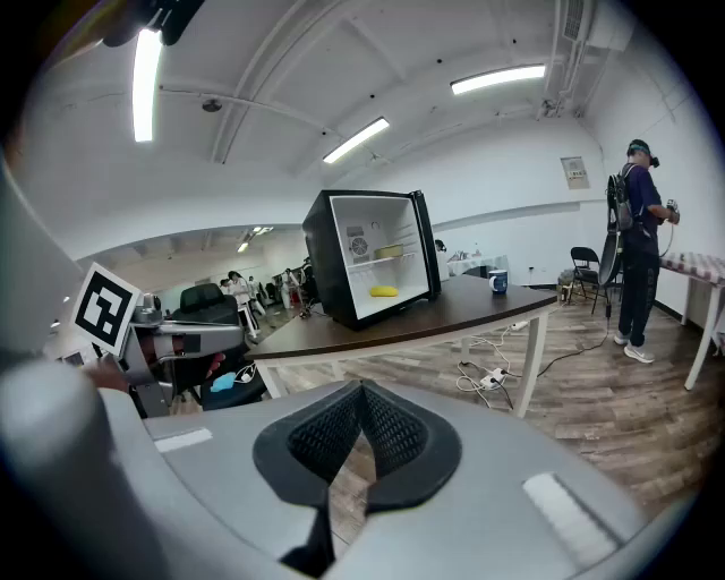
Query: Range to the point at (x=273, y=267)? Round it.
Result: ~5.3 m
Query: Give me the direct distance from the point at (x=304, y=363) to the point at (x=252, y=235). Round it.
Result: ~5.8 m
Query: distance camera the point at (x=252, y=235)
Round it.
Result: ~4.8 m
